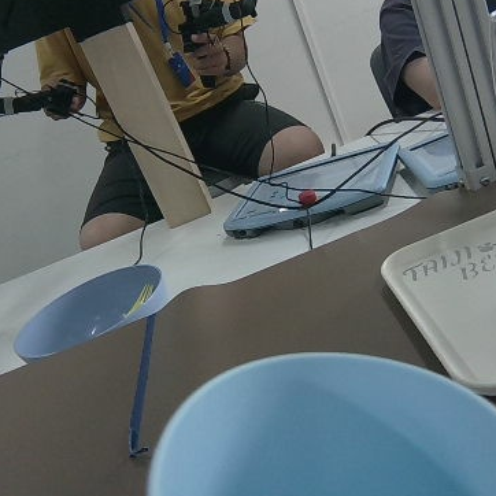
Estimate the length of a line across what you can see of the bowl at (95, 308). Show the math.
Physical size ≈ 19.2 cm
Edges: (15, 341), (162, 279)
Size in the image = √((162 - 15)² + (341 - 279)²) = 160 px
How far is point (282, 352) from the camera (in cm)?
53.4
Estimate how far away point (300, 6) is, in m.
2.387
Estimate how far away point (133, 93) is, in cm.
119.4
